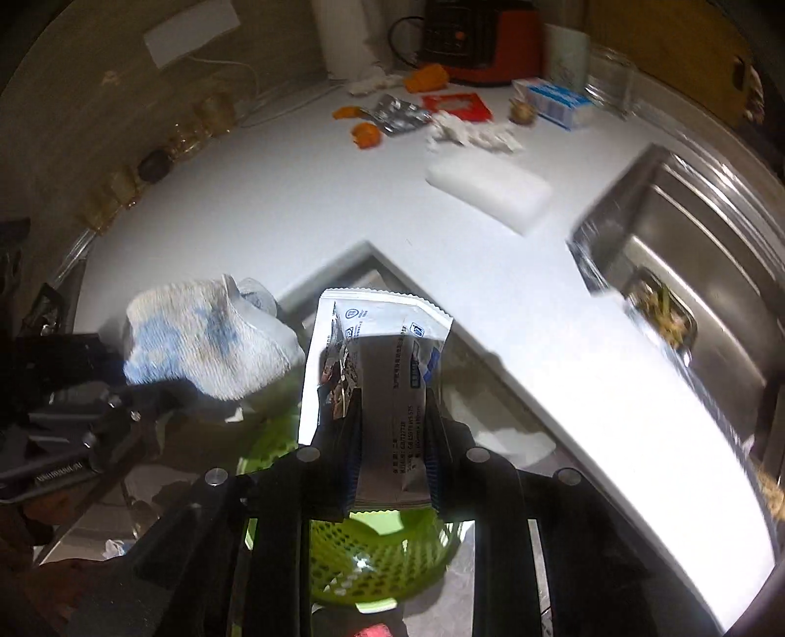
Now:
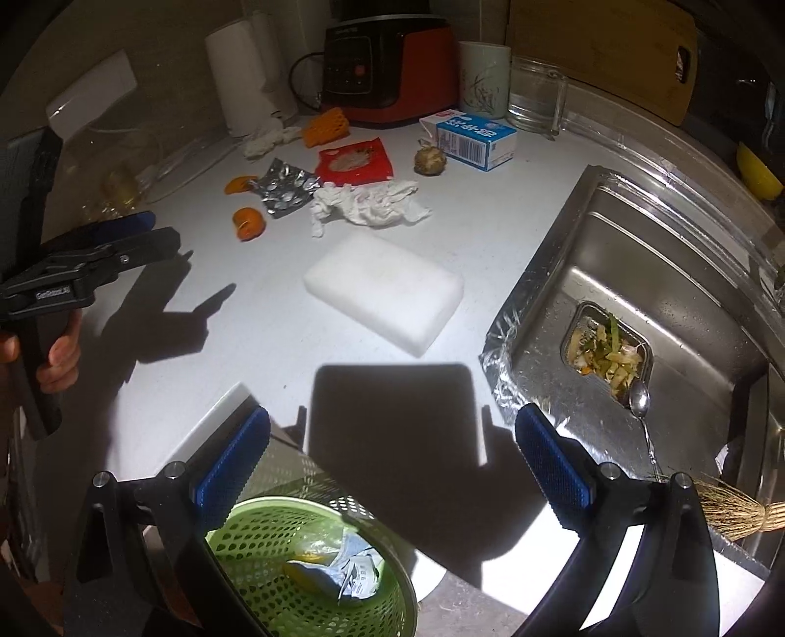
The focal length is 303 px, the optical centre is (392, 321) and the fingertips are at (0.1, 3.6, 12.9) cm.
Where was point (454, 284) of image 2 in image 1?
[551, 188]
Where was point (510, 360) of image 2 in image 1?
[591, 254]
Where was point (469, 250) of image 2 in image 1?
[558, 176]
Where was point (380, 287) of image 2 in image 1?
[496, 182]
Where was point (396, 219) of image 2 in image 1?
[500, 146]
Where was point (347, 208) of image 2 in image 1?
[459, 132]
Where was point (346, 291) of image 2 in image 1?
[468, 181]
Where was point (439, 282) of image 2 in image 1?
[540, 184]
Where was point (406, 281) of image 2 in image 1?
[516, 181]
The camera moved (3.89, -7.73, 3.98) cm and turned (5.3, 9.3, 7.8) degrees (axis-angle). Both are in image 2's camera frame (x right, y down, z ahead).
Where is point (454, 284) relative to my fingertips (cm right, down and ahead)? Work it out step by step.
Same point in image 1: (551, 188)
Lens distortion: too large to triangulate
Depth ≈ 18.9 cm
Right of the camera ≈ 4.0 cm
Down from the camera ≈ -2.4 cm
Offset = (right, down, depth) − fingertips = (4.0, -2.4, 18.9) − (0.1, 3.6, 12.9) = (3.9, -6.0, 6.0) cm
Between the fingers? no
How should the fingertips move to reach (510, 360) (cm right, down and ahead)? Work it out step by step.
Same point in image 1: (591, 254)
Lens distortion: too large to triangulate
Depth ≈ 17.8 cm
Right of the camera ≈ 7.4 cm
Down from the camera ≈ 2.4 cm
Offset = (right, down, depth) − fingertips = (7.4, 2.4, 17.8) − (0.1, 3.6, 12.9) = (7.3, -1.2, 4.9) cm
Between the fingers? no
